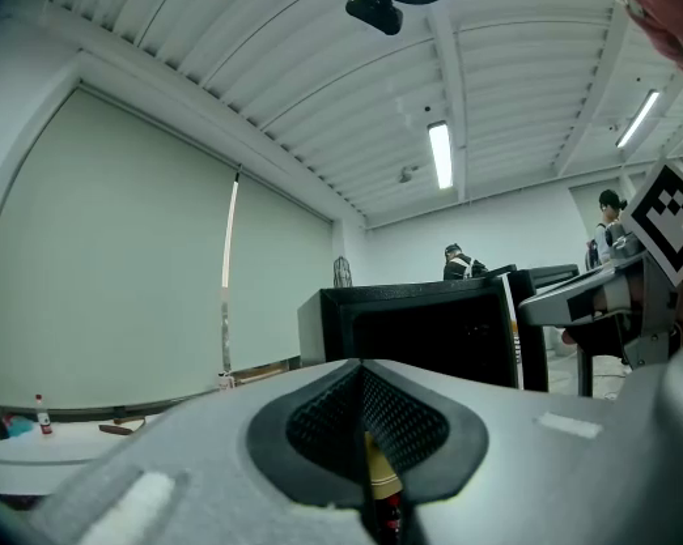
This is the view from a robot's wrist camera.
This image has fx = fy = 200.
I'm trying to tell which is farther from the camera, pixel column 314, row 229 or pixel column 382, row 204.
Looks like pixel column 382, row 204.
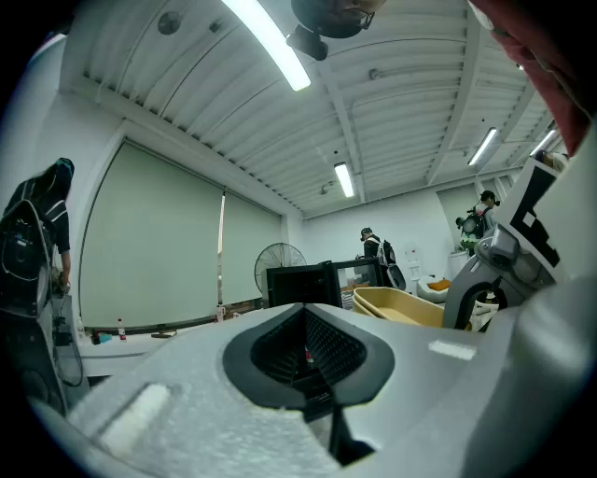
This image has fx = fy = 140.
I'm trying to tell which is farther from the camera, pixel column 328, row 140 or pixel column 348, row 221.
Looks like pixel column 348, row 221.
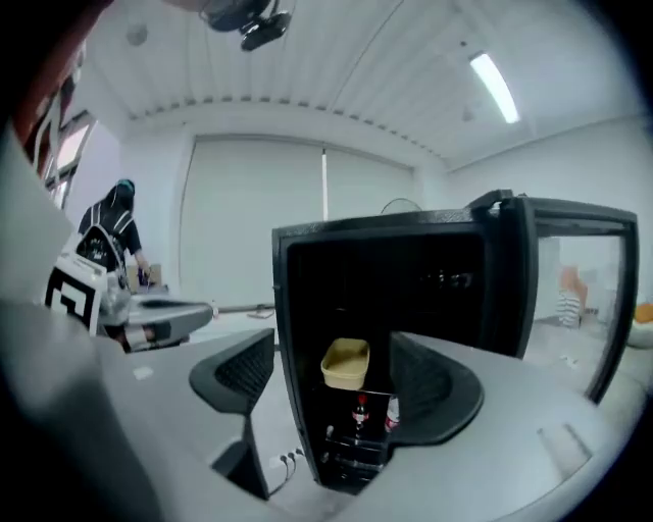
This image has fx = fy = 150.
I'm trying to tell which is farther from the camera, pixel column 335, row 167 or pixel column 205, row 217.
Looks like pixel column 335, row 167.
